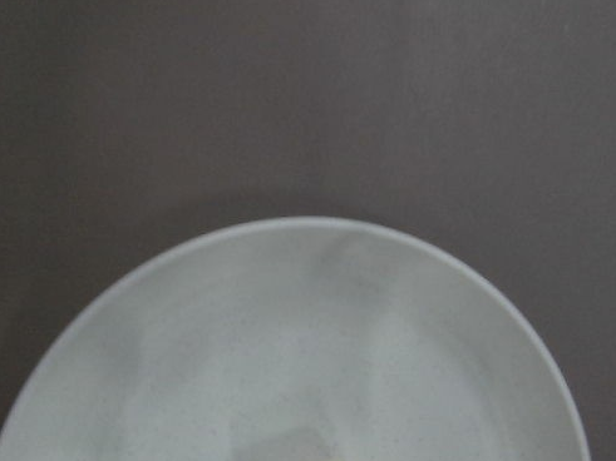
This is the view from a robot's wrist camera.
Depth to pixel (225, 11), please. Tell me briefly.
Maybe 244mm.
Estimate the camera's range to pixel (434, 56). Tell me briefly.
Depth: 256mm.
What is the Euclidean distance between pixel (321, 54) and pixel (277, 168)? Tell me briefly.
Roughly 53mm in a straight line.
